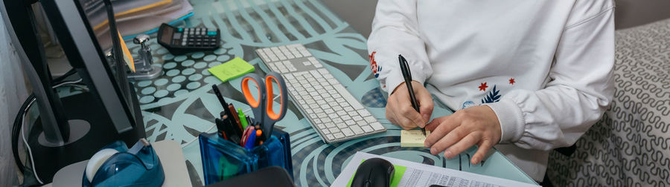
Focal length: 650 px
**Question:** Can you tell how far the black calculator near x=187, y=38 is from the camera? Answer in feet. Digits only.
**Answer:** 6

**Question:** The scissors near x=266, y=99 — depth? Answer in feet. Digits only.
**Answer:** 3

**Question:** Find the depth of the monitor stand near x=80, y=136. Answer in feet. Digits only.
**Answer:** 4

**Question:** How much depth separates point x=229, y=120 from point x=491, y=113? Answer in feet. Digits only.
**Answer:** 1

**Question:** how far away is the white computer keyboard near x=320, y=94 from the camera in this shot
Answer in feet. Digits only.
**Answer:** 5

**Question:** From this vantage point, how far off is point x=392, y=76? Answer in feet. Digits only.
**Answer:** 5

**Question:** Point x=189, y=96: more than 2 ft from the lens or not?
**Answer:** yep

